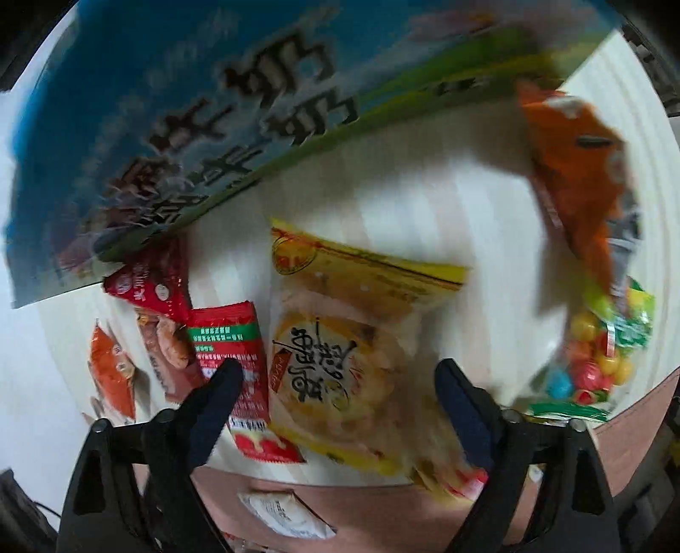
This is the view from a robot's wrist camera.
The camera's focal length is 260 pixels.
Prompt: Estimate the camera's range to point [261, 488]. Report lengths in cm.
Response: 17.0

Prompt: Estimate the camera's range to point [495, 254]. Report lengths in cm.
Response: 9.4

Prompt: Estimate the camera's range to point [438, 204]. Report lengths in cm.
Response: 9.7

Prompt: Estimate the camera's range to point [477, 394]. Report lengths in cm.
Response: 7.8

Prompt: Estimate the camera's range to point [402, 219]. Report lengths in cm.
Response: 10.1

